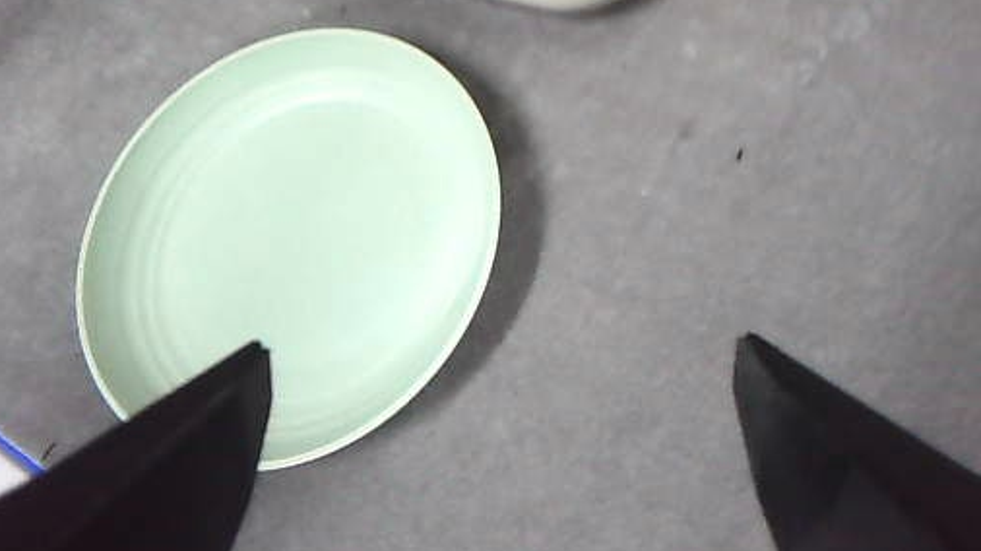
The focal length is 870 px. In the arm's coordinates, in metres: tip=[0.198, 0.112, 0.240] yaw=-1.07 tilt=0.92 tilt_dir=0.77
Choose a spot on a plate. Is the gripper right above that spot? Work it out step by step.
Plate: at (295, 220)
Where the gripper would land: (702, 531)
Gap right in the image: about -0.170 m
Gap up in the image: about 0.134 m
Image right, in the arm's axes = (cos(yaw), sin(yaw)) = (cos(-1.07), sin(-1.07)) = (0.480, -0.877)
Image up, in the arm's axes = (-sin(yaw), cos(yaw)) = (0.877, 0.480)
Move = gap right * image right + gap up * image up = -0.170 * (0.480, -0.877) + 0.134 * (0.877, 0.480) = (0.036, 0.213) m
Goal = tip + move = (0.198, 0.112) + (0.036, 0.213) = (0.234, 0.325) m
Distance to move = sqrt(0.036^2 + 0.213^2) = 0.216 m
Lined up (within 0.02 m)? 0.216 >= 0.02, so no
